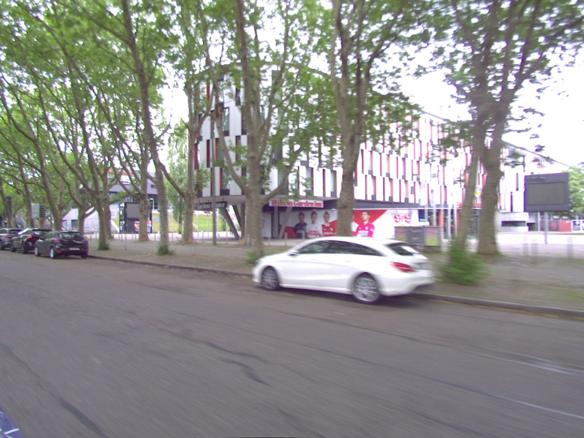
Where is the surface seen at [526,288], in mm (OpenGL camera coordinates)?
(5689, -1648, -9216)

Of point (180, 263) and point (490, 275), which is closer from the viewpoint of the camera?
point (490, 275)

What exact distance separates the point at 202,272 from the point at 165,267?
103 inches

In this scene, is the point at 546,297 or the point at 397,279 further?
the point at 546,297

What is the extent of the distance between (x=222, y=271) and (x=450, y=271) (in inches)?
306

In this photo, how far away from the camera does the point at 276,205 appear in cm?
3794

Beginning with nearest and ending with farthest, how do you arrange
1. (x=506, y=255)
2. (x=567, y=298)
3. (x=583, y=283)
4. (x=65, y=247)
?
(x=567, y=298) → (x=583, y=283) → (x=506, y=255) → (x=65, y=247)

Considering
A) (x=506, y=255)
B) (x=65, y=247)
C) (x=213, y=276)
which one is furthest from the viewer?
(x=65, y=247)

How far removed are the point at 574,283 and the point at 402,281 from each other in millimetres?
5821

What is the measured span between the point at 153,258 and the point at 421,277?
15.0 m

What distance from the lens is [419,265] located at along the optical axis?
25.2ft

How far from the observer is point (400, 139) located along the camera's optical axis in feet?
79.6

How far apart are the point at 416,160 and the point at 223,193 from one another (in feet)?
98.0

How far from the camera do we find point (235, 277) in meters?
12.6

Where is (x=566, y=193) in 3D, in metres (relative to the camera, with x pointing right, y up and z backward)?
(20.16, 1.83, -28.06)

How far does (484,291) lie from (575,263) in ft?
25.0

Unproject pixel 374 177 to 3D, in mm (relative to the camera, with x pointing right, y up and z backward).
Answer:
(10444, 5112, -46957)

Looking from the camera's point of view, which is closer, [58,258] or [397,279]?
[397,279]

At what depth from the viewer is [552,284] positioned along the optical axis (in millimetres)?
9673

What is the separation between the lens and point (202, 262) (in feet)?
54.2

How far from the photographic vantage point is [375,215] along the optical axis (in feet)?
136

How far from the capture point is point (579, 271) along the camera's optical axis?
479 inches

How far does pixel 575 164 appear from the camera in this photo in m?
63.5
